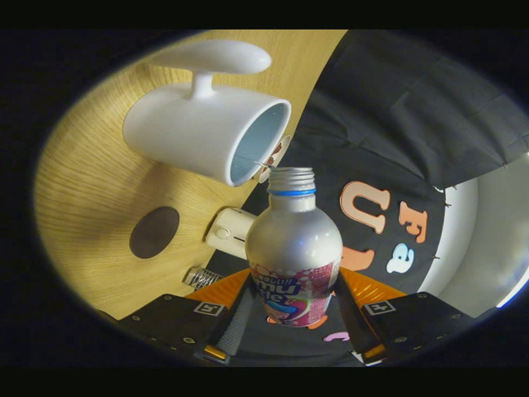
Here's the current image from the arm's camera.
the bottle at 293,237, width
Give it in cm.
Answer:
5.9
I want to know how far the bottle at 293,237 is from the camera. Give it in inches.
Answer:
3.7
